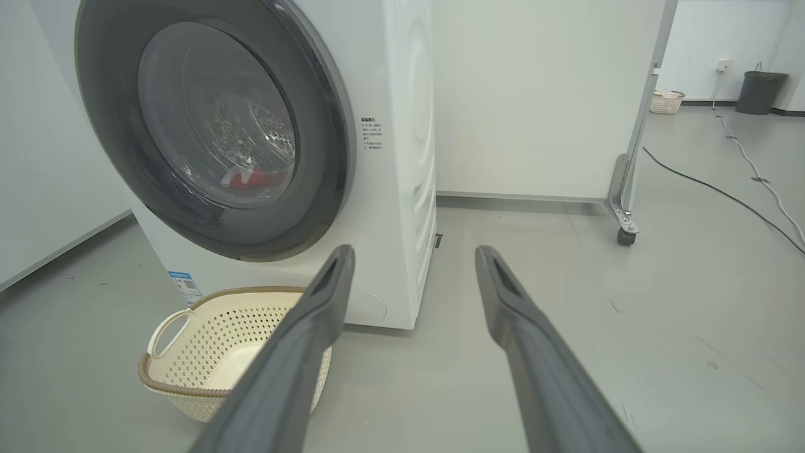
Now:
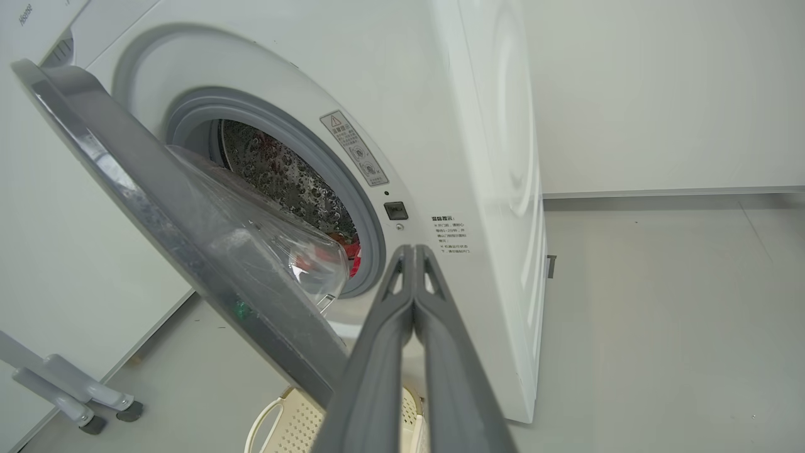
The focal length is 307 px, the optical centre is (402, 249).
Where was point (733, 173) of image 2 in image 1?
[559, 185]
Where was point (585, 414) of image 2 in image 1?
[451, 326]
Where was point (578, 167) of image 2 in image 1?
[462, 169]
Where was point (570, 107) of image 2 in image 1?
[459, 121]
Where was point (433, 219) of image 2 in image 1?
[362, 119]
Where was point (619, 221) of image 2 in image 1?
[489, 216]
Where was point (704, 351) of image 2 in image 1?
[531, 290]
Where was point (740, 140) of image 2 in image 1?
[563, 162]
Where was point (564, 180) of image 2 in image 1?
[453, 179]
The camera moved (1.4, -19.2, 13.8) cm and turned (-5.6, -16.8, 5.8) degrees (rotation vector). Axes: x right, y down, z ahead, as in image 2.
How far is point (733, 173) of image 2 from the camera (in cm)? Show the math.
In image 1: (559, 185)
Lens distortion: too large to triangulate
Estimated depth ≈ 64.5 cm
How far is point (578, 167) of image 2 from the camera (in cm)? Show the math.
In image 1: (462, 169)
Lens distortion: small
Corrected for the turn = (462, 169) rotated by (5.6, 16.8, -5.8) degrees = (556, 114)
Disparity in y = 114 − 167 = -53 px
Pixels from centre = 114 − 249 = -135 px
Depth = (focal length × move down − pixels from centre × move ahead) / disparity = (307 × (-19.2) − (-135) × 13.8) / (-53) = (-5894.4 − (-1863)) / (-53) = -4031.4 / (-53) = 76.1 cm
